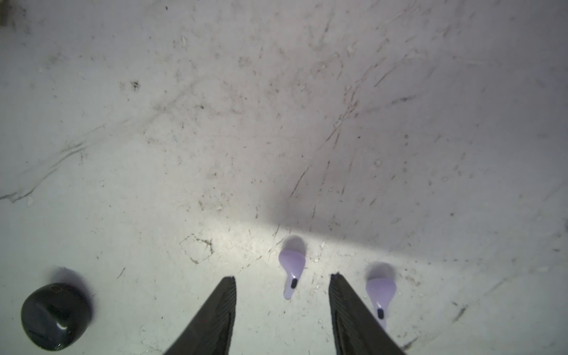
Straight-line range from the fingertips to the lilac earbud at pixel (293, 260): 3.1 cm.
